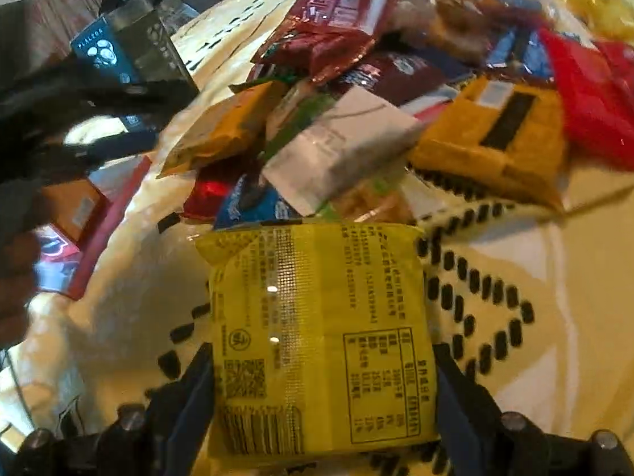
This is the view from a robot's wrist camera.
width of the yellow snack packet at (321, 340)?
Answer: 0.069 metres
depth from camera for the yellow snack packet at (321, 340)
Answer: 0.106 metres
